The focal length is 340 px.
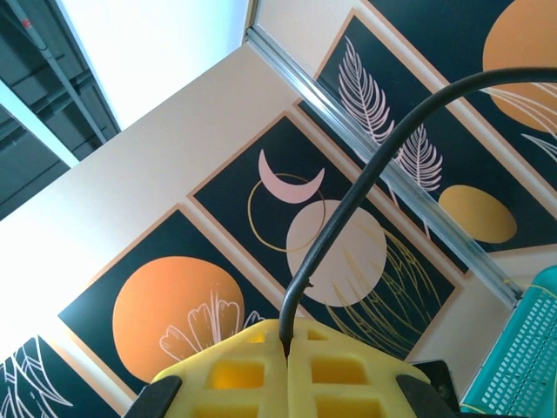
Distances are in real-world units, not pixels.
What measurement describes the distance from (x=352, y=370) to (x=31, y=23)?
10.342ft

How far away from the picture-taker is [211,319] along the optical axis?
2.355 feet

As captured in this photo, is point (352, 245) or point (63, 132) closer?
point (352, 245)

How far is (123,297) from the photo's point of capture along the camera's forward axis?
688mm

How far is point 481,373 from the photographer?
1.943 feet

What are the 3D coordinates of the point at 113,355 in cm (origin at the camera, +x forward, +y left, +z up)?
(66.2, 32.0, -27.8)

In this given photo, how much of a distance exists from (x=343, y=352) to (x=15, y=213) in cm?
81.2

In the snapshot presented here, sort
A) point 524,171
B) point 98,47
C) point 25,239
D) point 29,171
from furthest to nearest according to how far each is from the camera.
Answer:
point 29,171 → point 98,47 → point 25,239 → point 524,171

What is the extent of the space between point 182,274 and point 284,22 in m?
0.614

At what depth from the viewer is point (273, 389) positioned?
59 millimetres

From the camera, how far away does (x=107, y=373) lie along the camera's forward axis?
0.653m

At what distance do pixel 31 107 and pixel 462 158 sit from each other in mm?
3296

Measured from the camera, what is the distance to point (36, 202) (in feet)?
2.271

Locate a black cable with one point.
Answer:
(365, 184)

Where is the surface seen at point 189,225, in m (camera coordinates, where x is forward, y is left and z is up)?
(0.750, 0.194, -0.027)

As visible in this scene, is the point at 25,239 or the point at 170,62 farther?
the point at 170,62

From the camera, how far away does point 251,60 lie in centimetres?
86.5

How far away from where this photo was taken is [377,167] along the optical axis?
8.3 cm
